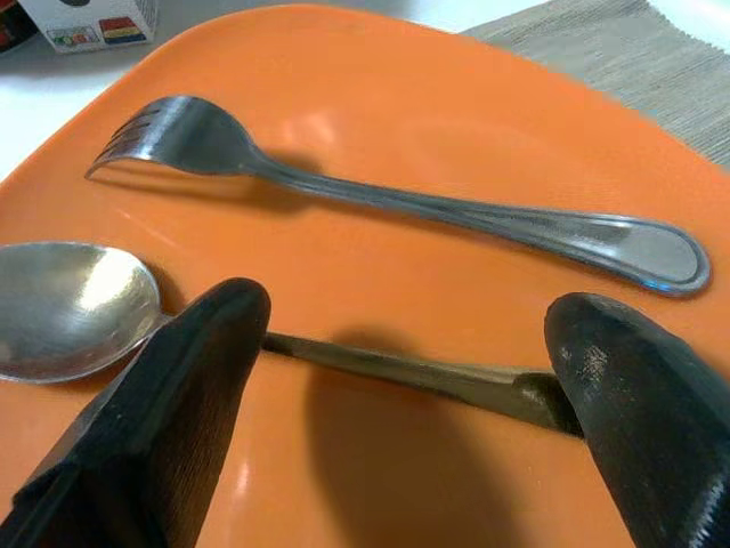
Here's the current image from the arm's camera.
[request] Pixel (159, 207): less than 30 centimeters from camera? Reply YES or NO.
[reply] YES
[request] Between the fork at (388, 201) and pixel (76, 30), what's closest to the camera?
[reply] the fork at (388, 201)
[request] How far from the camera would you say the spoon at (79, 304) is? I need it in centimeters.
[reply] approx. 12.8 centimeters
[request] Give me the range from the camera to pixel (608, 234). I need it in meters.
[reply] approx. 0.127 meters
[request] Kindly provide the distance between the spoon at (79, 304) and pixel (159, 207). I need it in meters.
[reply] approx. 0.038 meters
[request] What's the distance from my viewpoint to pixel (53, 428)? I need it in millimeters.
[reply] approx. 110 millimeters
